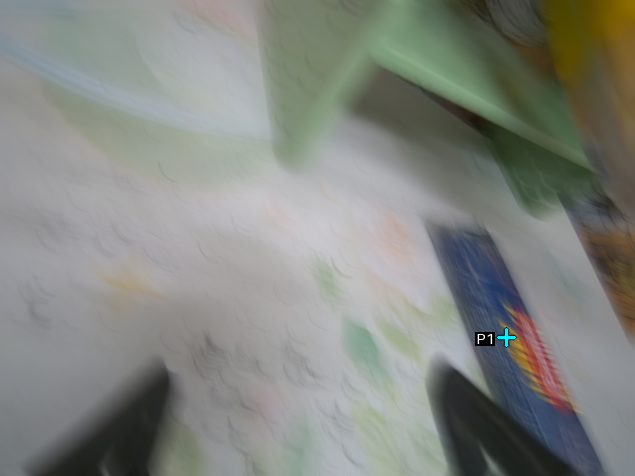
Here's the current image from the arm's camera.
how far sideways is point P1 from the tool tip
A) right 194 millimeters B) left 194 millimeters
A
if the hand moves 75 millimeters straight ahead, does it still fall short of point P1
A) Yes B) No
A
